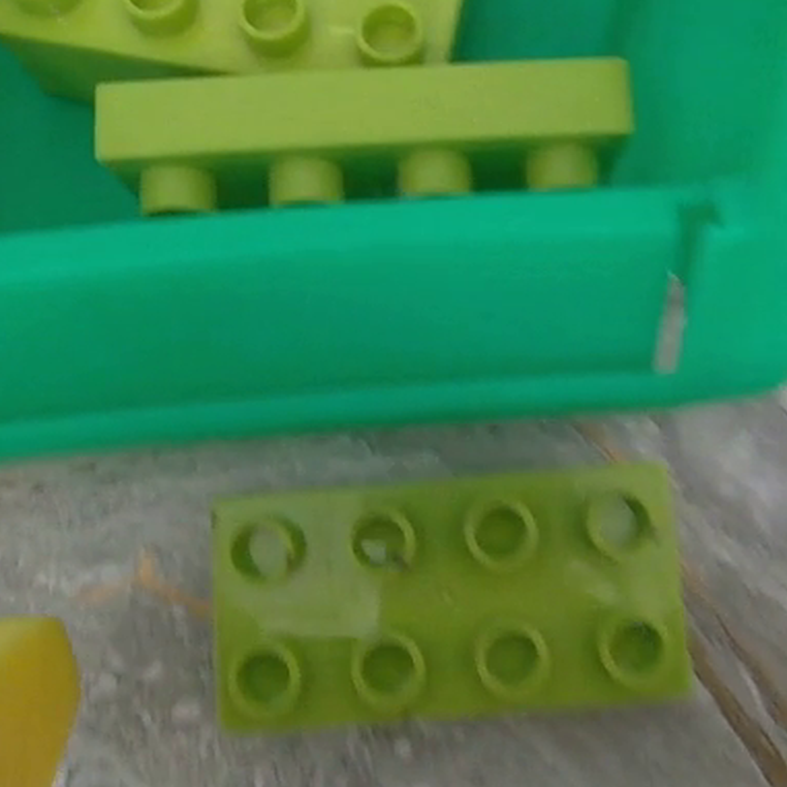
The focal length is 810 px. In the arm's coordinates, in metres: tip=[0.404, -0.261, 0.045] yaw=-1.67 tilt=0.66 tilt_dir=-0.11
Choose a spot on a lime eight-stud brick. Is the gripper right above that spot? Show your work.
Lime eight-stud brick: at (515, 593)
Spot straight below the gripper: (456, 645)
Offset right in the picture ≈ 0.008 m
Offset up in the picture ≈ 0.007 m
Picture right, in the arm's axes = (cos(yaw), sin(yaw)) = (cos(-1.67), sin(-1.67)) = (-0.099, -0.995)
Picture up, in the arm's axes = (-sin(yaw), cos(yaw)) = (0.995, -0.099)
Move = offset right × picture right + offset up × picture up = 0.008 × (-0.099, -0.995) + 0.007 × (0.995, -0.099) = (0.006, -0.009) m
Goal = tip + move = (0.404, -0.261) + (0.006, -0.009) = (0.410, -0.270) m
Distance to move = √(0.006² + (-0.009)²) = 0.011 m
Lined up (within 0.02 m)? 0.011 < 0.02, so yes
